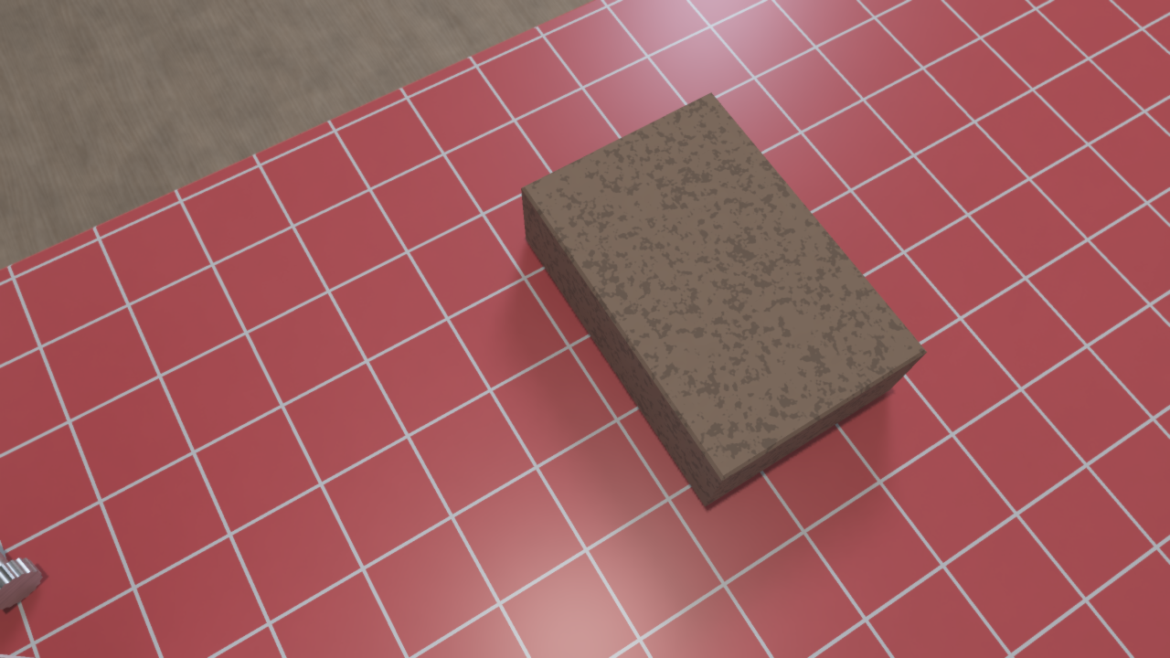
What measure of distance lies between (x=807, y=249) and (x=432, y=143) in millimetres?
119

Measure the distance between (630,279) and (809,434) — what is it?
0.06 m

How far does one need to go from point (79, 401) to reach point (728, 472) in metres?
0.17

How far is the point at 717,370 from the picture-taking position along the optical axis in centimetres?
20.8

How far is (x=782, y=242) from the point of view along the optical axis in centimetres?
22.2

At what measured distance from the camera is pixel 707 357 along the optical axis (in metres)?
0.21

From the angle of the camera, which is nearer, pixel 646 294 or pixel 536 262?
pixel 646 294

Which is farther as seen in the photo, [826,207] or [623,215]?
[826,207]

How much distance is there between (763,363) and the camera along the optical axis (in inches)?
8.22

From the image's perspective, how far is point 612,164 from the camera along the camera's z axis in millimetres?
231

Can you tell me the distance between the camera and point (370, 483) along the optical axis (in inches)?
8.83

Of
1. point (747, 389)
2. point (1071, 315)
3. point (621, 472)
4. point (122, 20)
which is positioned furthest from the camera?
point (122, 20)

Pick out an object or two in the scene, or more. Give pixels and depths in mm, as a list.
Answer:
- box [714, 294]: 216 mm

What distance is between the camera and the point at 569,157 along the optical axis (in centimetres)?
26.6

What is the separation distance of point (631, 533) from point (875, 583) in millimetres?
62

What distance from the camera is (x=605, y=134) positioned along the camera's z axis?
27.0 cm

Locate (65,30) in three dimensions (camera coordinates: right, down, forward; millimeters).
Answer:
(-834, -479, 1390)

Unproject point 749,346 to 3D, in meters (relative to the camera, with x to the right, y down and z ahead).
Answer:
(0.040, 0.004, 0.210)
